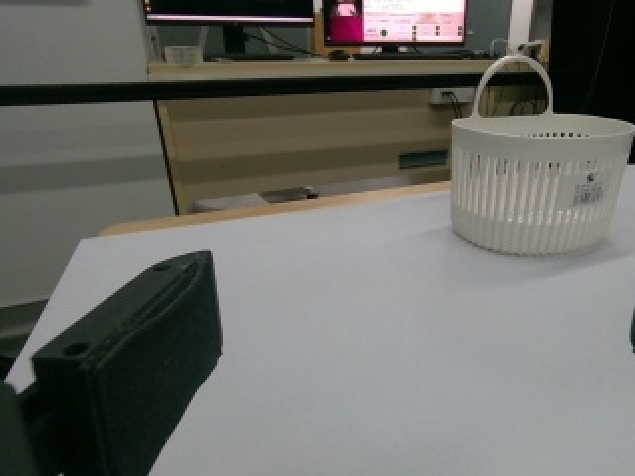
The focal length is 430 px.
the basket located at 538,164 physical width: 5.6 in.
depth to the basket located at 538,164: 13.1 in.
